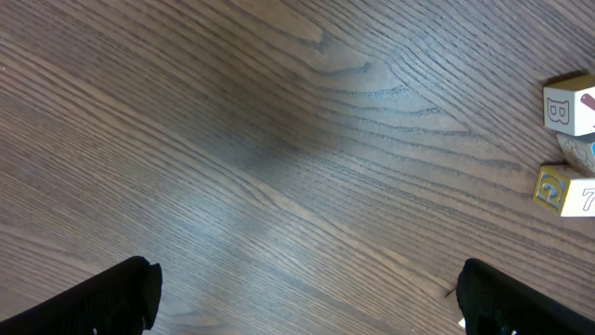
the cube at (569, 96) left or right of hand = right
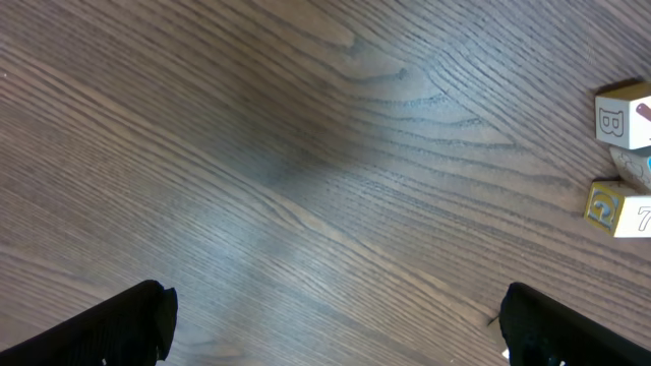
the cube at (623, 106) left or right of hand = right
